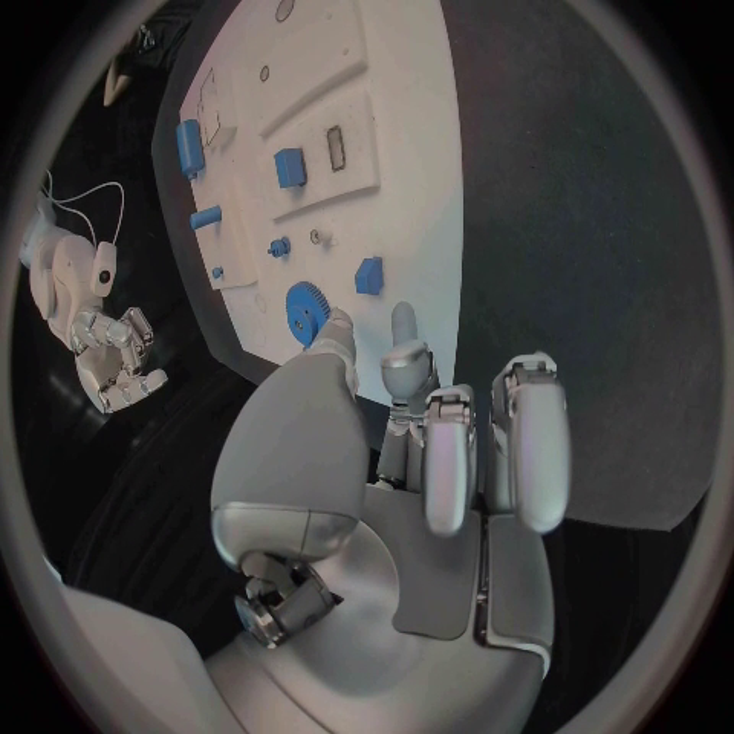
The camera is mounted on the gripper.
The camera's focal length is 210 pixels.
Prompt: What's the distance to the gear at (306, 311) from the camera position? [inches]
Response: 7

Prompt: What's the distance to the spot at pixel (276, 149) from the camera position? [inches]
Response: 5

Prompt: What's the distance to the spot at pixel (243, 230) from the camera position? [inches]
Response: 8

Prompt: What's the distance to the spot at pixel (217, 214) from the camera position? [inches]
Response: 7

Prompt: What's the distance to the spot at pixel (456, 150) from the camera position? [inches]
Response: 3

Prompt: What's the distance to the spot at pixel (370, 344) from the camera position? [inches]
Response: 8

